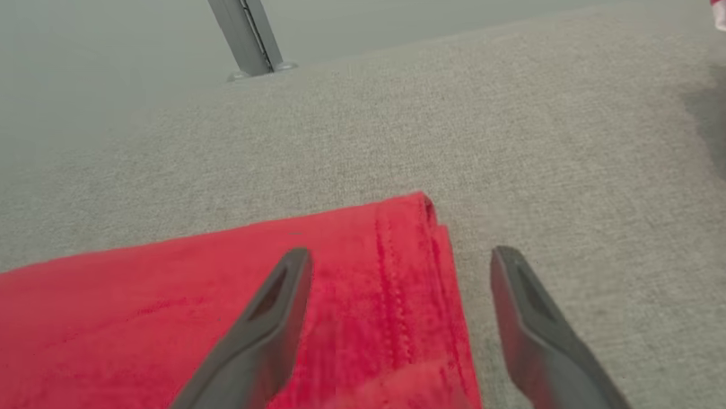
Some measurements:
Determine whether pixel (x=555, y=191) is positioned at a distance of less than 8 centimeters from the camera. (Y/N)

N

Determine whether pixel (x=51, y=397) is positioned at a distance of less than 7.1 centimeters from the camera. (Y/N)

N

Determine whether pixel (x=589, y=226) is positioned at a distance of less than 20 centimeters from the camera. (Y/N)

Y

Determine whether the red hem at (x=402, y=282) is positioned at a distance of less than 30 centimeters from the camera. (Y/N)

Y

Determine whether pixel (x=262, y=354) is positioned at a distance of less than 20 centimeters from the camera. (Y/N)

Y

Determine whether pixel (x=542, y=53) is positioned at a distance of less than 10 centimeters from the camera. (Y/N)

N

